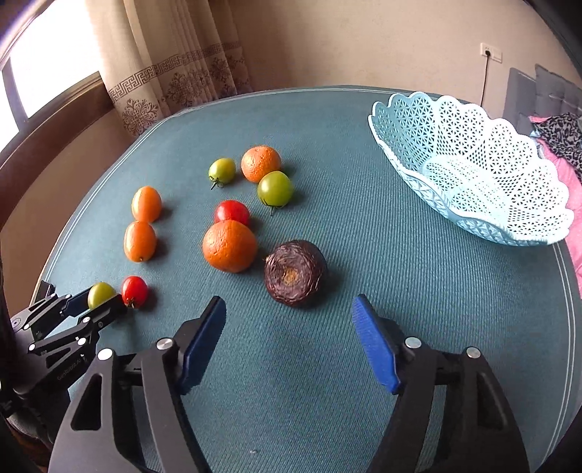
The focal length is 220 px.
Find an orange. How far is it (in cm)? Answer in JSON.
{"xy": [229, 245], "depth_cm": 14.0}
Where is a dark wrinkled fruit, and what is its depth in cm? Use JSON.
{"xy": [295, 270], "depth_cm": 13.0}
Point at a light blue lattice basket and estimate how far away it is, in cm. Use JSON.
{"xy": [463, 183], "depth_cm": 16.6}
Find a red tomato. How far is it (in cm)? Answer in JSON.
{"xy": [229, 209], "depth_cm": 17.4}
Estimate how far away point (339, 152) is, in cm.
23.0
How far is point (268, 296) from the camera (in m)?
0.15
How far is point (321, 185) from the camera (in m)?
0.20
